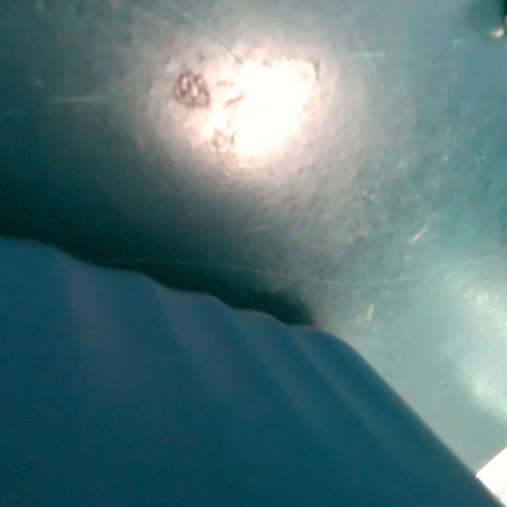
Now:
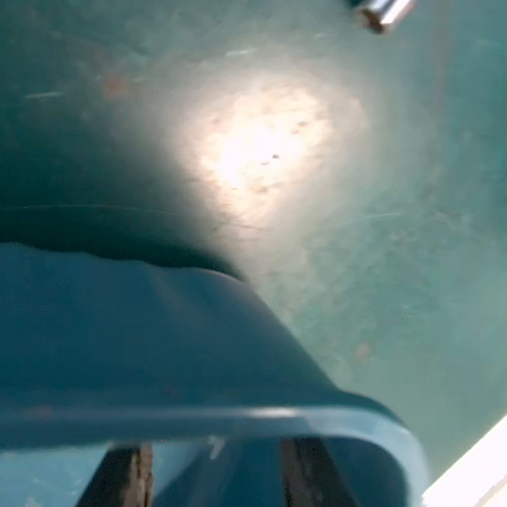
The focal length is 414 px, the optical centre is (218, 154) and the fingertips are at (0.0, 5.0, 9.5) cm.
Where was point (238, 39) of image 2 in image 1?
[365, 36]
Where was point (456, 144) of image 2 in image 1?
out of view
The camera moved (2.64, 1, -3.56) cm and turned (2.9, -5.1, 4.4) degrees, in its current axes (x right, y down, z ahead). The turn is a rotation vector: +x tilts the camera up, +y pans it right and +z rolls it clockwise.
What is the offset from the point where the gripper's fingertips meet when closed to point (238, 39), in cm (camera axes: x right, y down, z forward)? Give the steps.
Match in image 1: (365, 36)
Lens distortion: small
With the camera's turn undone = (365, 36) rotated by (-2.9, 5.1, -4.4) degrees = (396, 42)
Parallax in x = 396 - 238 = 158 px
Pixels from centre = 396 - 218 = 178 px
Depth = (focal length * move right - pixels from centre * move ahead) / parallax = (414 * 2.64 - 178 * (-3.56)) / 158 = (1092.96 - (-633.68)) / 158 = 1726.64 / 158 = 10.9 cm
Right of the camera = (x - centre x) * depth / focal length = (238 - 218) * 10.9 / 414 = 0.5 cm
Down from the camera = (y - centre y) * depth / focal length = (39 - 154) * 10.9 / 414 = -3.0 cm
Offset = (right, down, depth) - fingertips = (0.5, -3.0, 10.9) - (0.0, 5.0, 9.5) = (0.5, -8.0, 1.4) cm
Between the fingers? no
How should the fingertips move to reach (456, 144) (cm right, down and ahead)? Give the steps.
Match in image 1: out of view, so can't triangulate
Estimated depth ≈ 15.2 cm
Right of the camera = (x - centre x) * depth / focal length = (456 - 218) * 15.2 / 414 = 8.7 cm
Down from the camera = (y - centre y) * depth / focal length = (144 - 154) * 15.2 / 414 = -0.4 cm
Offset = (right, down, depth) - fingertips = (8.7, -0.4, 15.2) - (0.0, 5.0, 9.5) = (8.7, -5.4, 5.7) cm
Between the fingers? no
